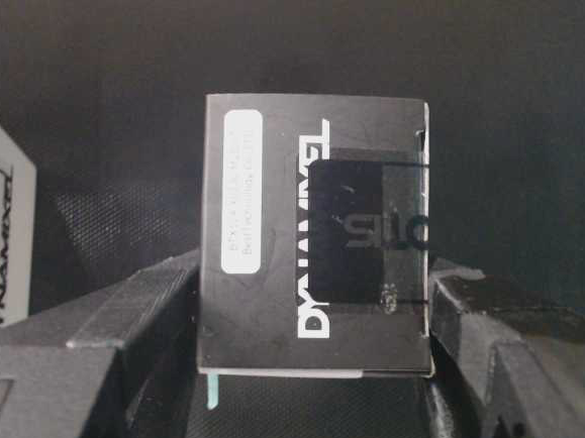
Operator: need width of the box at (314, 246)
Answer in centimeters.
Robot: 4.5 centimetres
